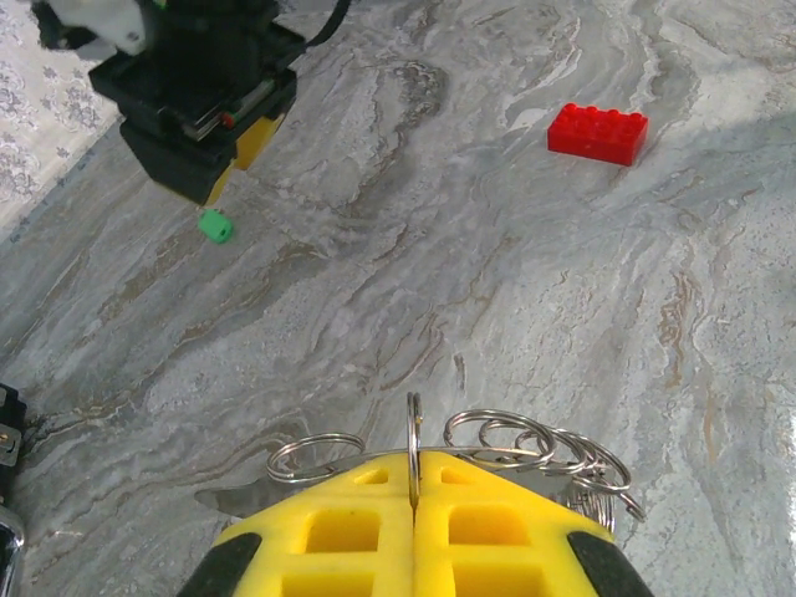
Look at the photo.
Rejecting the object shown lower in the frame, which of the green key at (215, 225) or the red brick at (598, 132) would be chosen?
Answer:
the red brick
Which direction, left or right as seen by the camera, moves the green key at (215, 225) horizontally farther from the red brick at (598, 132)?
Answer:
left
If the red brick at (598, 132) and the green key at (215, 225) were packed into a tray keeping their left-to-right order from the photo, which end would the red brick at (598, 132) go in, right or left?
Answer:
right
